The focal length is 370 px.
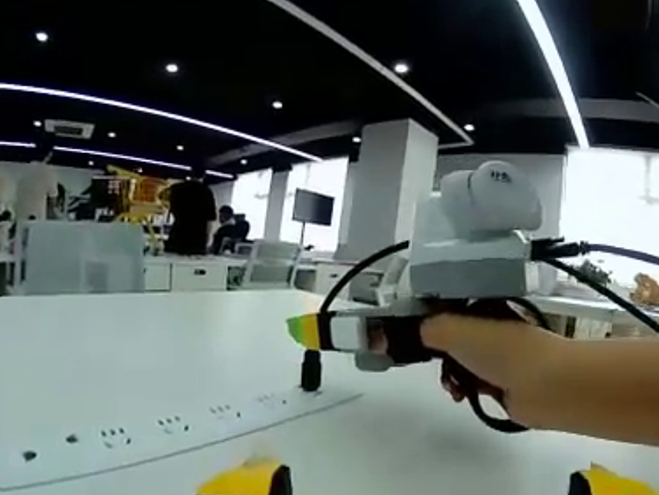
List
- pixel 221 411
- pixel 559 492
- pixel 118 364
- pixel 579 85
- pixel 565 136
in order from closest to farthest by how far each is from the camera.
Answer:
pixel 559 492, pixel 221 411, pixel 118 364, pixel 579 85, pixel 565 136

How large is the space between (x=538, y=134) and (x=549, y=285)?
3084 mm

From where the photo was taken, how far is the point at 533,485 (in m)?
0.150

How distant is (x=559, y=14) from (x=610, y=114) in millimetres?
1579

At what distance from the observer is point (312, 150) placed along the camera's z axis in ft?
19.988

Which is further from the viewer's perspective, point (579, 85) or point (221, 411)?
point (579, 85)

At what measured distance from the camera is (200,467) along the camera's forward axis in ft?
0.543

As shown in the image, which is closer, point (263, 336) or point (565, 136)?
point (263, 336)

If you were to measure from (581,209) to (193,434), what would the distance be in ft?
15.414

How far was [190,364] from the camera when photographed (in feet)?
1.092

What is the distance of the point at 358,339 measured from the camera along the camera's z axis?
0.703ft

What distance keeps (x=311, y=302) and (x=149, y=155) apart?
20.339 feet

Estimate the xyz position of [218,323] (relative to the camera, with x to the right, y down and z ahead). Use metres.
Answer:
(-0.170, 0.107, 0.530)

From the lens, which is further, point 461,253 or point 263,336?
point 263,336

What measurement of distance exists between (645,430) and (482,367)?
8.7 cm

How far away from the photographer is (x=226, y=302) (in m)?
0.734

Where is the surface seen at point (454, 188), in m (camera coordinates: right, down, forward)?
(0.064, -0.032, 0.184)

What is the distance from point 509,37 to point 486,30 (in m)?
0.211

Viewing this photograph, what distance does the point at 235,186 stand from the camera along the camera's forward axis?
659.8cm

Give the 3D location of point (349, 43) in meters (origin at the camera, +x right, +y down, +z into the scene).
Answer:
(0.072, -1.768, 2.871)

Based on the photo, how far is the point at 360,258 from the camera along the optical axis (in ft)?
14.444

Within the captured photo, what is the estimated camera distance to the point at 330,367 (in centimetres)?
36.4

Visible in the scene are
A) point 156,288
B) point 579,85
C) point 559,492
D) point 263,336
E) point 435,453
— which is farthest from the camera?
point 579,85
